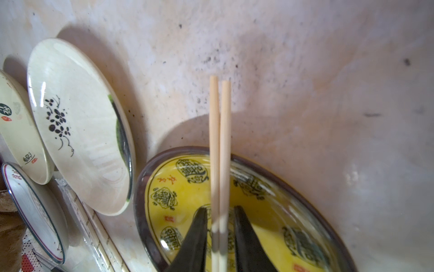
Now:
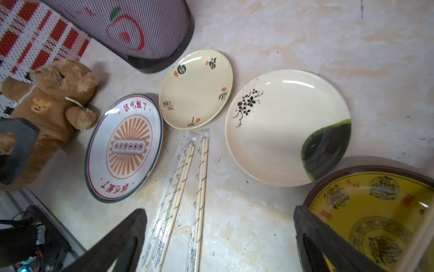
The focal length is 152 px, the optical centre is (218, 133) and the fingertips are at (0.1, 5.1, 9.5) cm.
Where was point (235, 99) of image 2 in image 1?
[40, 127]
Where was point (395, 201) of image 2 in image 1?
[210, 179]
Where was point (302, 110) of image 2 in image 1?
[93, 97]
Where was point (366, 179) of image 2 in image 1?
[172, 167]
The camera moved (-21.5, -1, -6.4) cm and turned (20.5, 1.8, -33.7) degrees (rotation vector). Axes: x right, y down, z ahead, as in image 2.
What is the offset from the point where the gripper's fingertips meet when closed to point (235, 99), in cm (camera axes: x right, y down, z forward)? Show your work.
Same point in image 1: (40, 127)
Lens distortion: small
Without the rotation = (40, 127) rotated by (-20.5, -1.8, 33.7) degrees = (59, 81)
Disparity in x = 59 − 235 = -176 px
Pixels from centre = 59 − 218 = -159 px
Depth = (focal length × move right − pixels from centre × move ahead) / disparity = (152 × (-21.5) − (-159) × (-6.4)) / (-176) = (-3268 − 1017.6) / (-176) = -4285.6 / (-176) = 24.4 cm
Right of the camera ≈ 2.8 cm
Down from the camera ≈ -5.1 cm
From the fingertips = (right, down, depth) − fingertips = (2.8, -5.1, 24.4) − (0.1, 5.1, 9.5) = (2.7, -10.2, 14.9) cm
Between the fingers? no
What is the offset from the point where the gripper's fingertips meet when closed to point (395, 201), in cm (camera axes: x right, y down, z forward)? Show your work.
Same point in image 1: (210, 179)
Lens distortion: small
Without the rotation = (210, 179) rotated by (-20.5, -1.8, 33.7) degrees = (157, 228)
Disparity in x = 157 − 395 = -238 px
Pixels from centre = 157 − 218 = -61 px
Depth = (focal length × move right − pixels from centre × move ahead) / disparity = (152 × (-21.5) − (-61) × (-6.4)) / (-238) = (-3268 − 390.4) / (-238) = -3658.4 / (-238) = 15.4 cm
Right of the camera ≈ 18.1 cm
Down from the camera ≈ 6.4 cm
From the fingertips = (right, down, depth) − fingertips = (18.1, 6.4, 15.4) − (0.1, 5.1, 9.5) = (18.0, 1.3, 5.9) cm
Between the fingers? no
